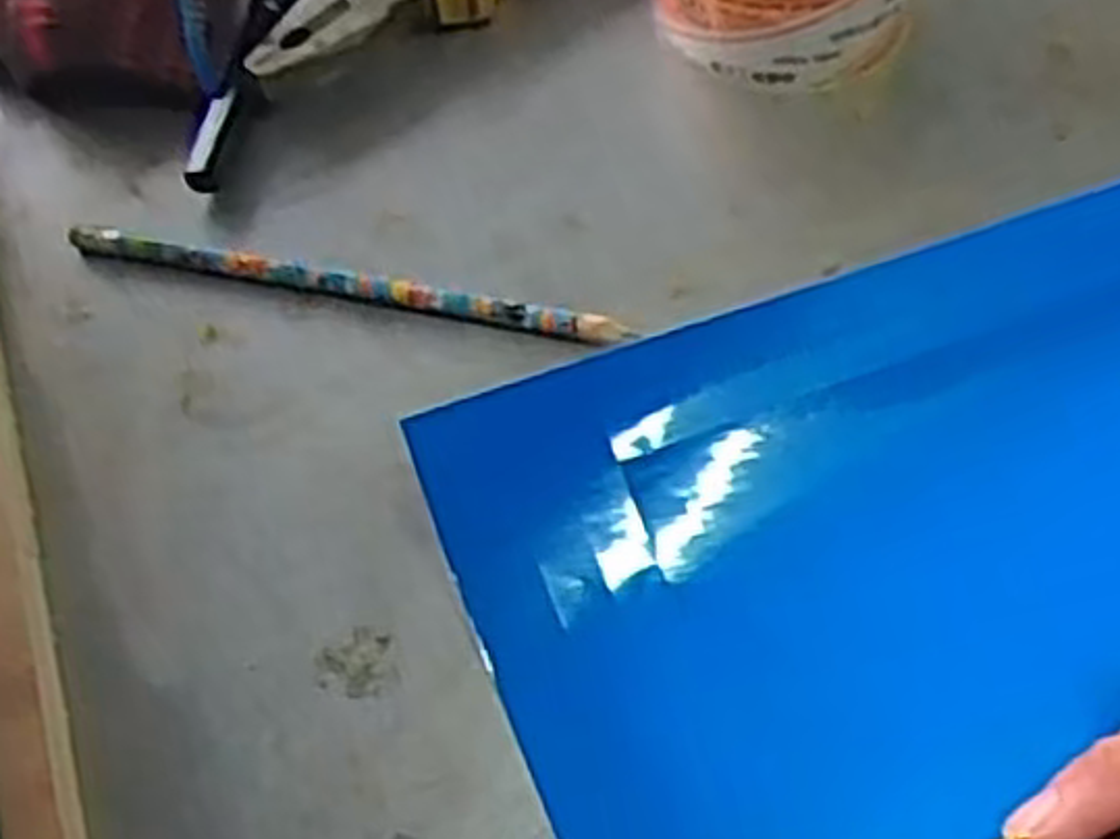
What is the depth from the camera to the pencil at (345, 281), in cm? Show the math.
Edges: (67, 238), (635, 338)
Real span parallel to the image plane ≈ 17.1 cm
Span in pixels = √((635 − 67)² + (338 − 238)²) = 577 px
Focal length ≈ 1390 px
Distance = focal length × real span ÷ span in pixels = 1390 × 17.1 ÷ 577 = 41.2 cm
